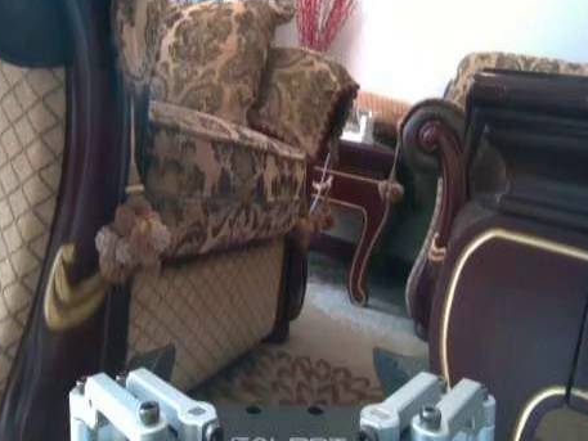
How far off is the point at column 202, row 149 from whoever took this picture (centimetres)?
62.6
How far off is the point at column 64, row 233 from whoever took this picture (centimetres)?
45.9
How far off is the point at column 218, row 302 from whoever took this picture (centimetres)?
83.2
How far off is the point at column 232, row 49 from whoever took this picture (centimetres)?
108.6
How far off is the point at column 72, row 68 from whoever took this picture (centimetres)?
44.4
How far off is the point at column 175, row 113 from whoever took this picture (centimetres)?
63.6
